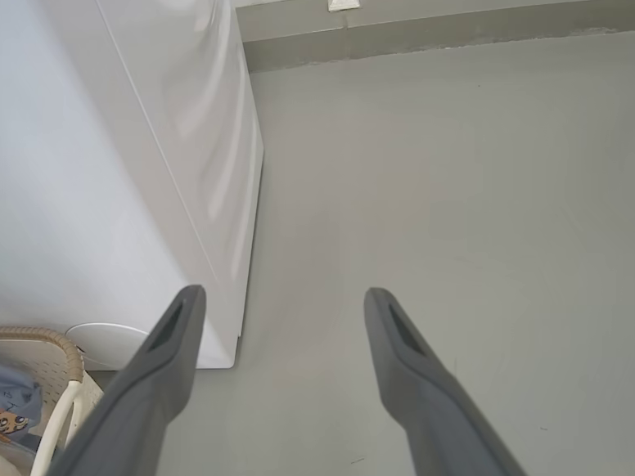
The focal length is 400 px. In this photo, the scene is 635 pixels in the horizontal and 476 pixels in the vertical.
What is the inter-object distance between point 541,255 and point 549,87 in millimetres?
379

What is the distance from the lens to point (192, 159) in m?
0.321

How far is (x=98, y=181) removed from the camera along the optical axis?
224mm

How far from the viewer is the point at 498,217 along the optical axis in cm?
54.1

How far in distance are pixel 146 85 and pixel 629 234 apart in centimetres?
54.9

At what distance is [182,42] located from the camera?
0.309 meters

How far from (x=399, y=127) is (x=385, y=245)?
25.5 cm

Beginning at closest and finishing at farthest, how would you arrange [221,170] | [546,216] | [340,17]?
[221,170] → [546,216] → [340,17]

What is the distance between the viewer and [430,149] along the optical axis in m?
0.644

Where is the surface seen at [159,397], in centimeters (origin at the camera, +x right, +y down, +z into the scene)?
(-2.7, 2.8, 6.7)

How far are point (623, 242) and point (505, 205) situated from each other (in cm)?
13.2

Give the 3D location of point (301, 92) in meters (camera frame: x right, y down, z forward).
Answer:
(-0.033, -0.287, 0.783)

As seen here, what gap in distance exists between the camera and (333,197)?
1.946 feet

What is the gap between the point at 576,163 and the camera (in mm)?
593

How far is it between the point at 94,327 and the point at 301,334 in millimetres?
215

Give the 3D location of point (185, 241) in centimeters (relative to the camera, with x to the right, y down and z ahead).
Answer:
(-10.2, 0.3, 30.1)

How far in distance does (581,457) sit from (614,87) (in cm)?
61.7

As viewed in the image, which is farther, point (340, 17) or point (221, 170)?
point (340, 17)

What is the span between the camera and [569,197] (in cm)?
55.2

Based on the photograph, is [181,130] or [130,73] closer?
[130,73]

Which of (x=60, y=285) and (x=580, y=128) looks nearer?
(x=60, y=285)

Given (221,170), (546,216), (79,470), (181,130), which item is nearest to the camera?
(79,470)

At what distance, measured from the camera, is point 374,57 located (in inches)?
32.95
